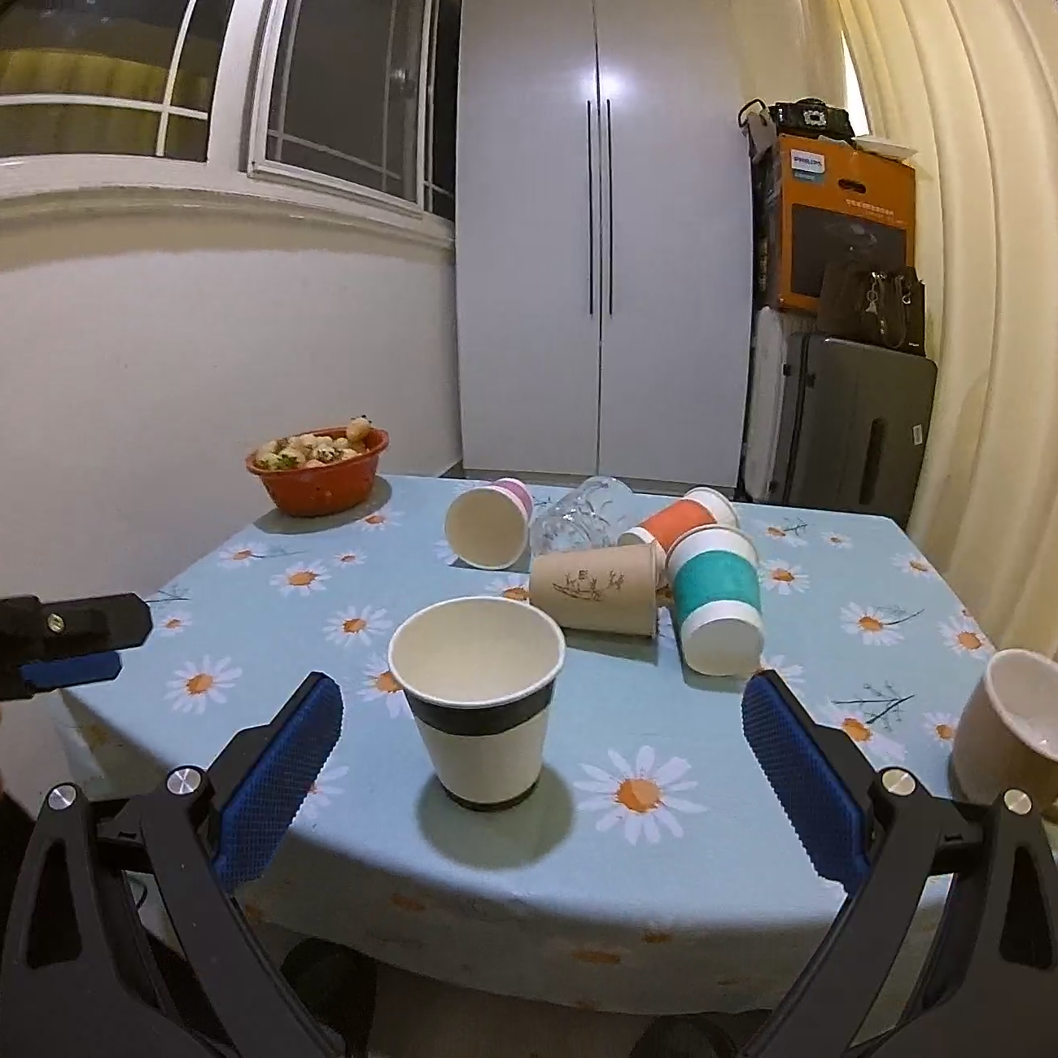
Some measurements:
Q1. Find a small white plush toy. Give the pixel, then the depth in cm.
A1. no small white plush toy visible

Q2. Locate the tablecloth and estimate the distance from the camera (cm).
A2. (829, 619), 36.2 centimeters

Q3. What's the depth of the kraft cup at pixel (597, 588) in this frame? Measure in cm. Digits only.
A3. 33.1

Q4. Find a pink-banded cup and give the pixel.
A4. (486, 523)

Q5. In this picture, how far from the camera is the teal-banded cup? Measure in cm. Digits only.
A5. 30.1

